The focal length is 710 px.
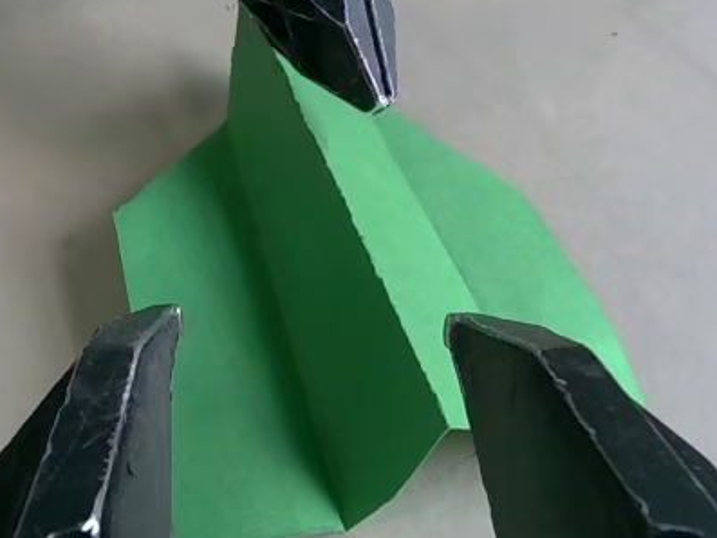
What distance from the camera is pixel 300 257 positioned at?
0.511ft

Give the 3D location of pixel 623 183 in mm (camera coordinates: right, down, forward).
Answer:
(73, -24, 204)

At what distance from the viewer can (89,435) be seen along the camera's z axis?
0.208 ft

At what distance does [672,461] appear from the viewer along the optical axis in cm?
6.8

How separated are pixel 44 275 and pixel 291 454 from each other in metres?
0.072

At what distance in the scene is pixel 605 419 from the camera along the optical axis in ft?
0.234

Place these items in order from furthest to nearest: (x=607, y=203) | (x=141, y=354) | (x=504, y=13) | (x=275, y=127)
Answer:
1. (x=504, y=13)
2. (x=607, y=203)
3. (x=275, y=127)
4. (x=141, y=354)

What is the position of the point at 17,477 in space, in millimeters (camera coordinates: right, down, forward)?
(-30, 19, 60)

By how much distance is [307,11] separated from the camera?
0.138 m

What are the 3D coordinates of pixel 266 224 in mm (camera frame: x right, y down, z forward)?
(-22, -11, 168)

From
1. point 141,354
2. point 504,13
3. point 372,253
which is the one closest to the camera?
point 141,354

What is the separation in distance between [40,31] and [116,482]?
190mm

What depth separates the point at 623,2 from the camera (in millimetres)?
254

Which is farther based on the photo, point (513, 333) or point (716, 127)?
point (716, 127)

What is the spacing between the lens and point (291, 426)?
0.150 meters

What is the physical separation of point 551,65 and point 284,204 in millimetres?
112

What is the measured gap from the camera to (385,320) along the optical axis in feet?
0.453

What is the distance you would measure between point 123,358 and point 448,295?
8.7cm

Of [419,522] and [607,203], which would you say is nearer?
[419,522]

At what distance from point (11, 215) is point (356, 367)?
9.6 cm

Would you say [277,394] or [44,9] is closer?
[277,394]

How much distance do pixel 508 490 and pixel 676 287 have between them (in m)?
0.120

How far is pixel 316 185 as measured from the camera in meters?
0.156
